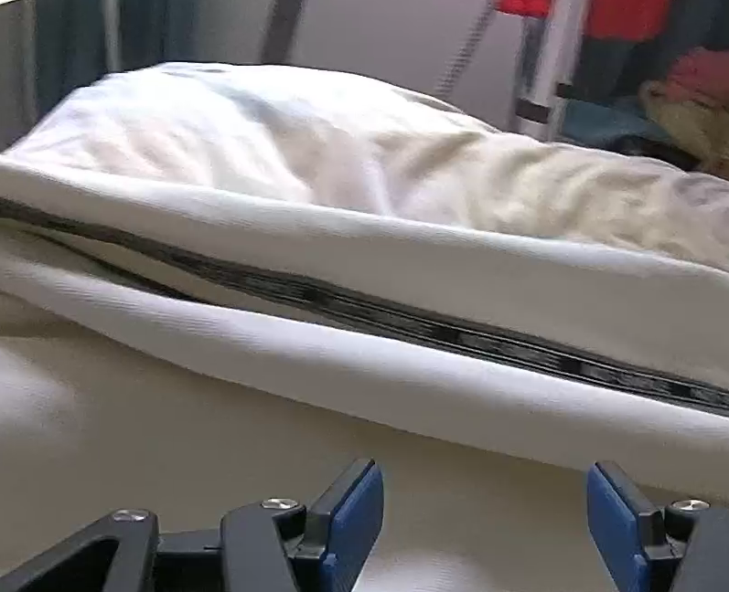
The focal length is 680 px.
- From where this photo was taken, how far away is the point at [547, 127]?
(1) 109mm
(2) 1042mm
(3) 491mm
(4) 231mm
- 2
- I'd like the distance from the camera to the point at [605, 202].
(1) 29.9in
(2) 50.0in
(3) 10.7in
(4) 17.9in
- 4
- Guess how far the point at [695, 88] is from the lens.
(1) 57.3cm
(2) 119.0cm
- 2
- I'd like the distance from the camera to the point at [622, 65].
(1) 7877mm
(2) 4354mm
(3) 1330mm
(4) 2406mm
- 3
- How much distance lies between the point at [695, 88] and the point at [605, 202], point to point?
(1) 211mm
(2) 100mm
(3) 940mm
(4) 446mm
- 3
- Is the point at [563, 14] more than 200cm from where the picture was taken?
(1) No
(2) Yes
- 1
